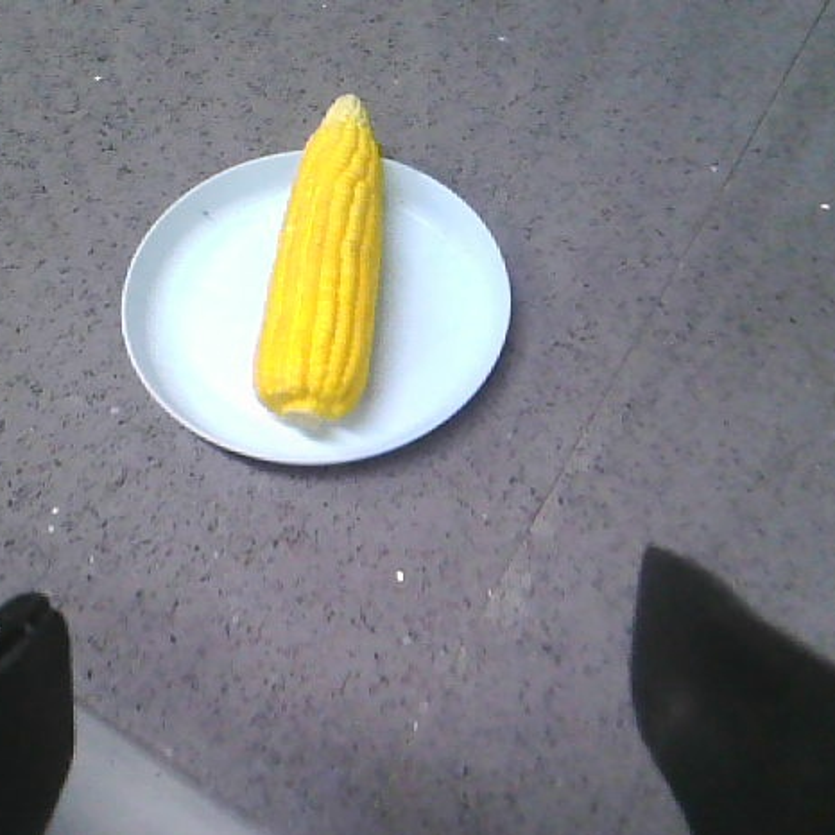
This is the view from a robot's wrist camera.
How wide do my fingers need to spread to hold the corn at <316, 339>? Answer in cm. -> 4.7 cm
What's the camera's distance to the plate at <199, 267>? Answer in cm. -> 44.6 cm
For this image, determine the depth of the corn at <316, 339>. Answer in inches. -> 14.7 in
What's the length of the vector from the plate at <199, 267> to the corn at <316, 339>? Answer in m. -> 0.103 m
